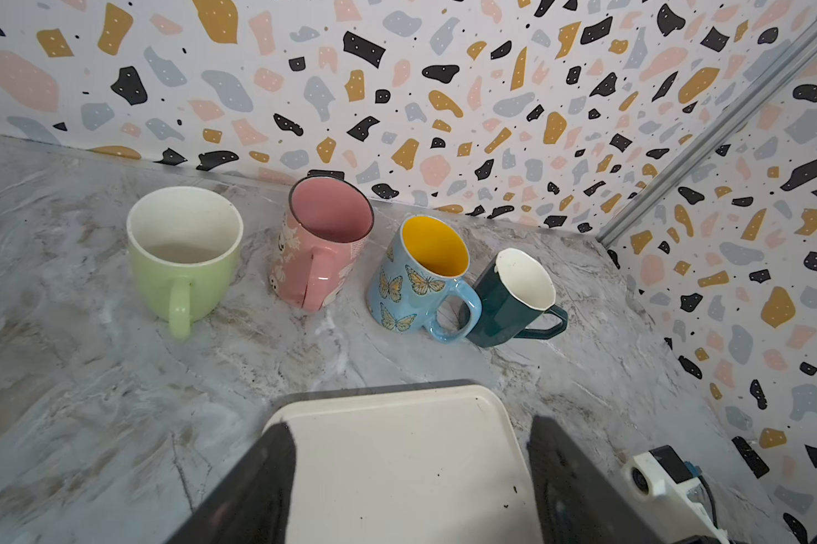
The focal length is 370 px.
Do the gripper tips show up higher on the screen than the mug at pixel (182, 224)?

No.

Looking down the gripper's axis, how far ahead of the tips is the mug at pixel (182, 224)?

24.6 cm along the approach axis.

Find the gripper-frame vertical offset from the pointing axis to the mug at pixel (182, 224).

You'd move 5.8 cm down.

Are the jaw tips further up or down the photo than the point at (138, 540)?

The jaw tips are further up in the photo.

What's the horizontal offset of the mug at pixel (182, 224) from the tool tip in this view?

From here, 20.6 cm to the left.

